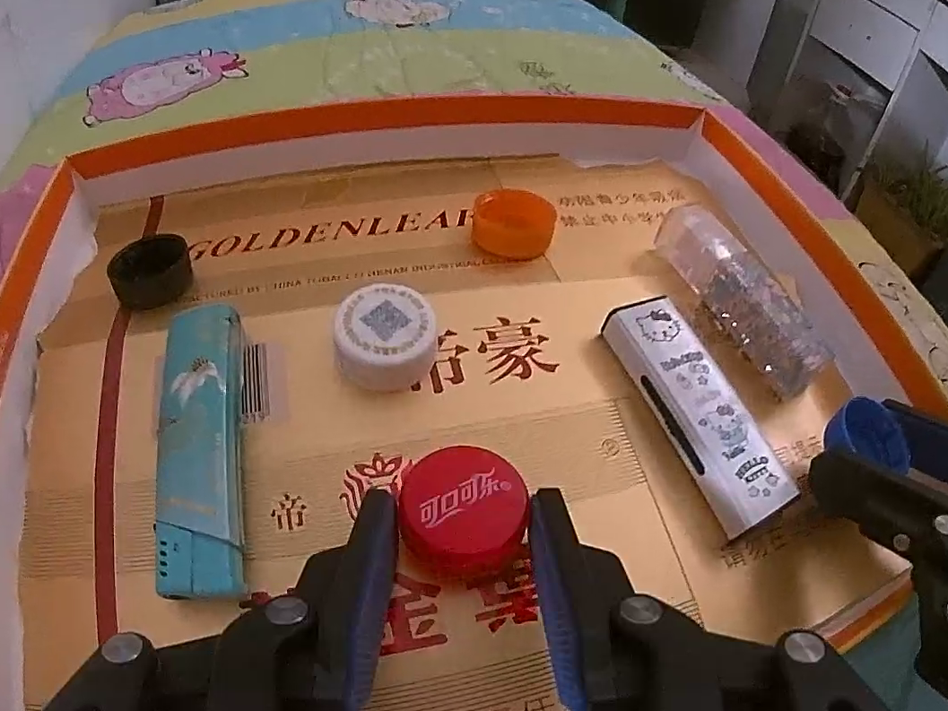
Q: To back away from the blue cap at column 867, row 430, should the gripper move toward the right or left side of the image?
A: Left
Q: In this photo, which way should my eyes move to go from the blue cap at column 867, row 430 to the orange cap at column 514, row 223, right or left?
A: Left
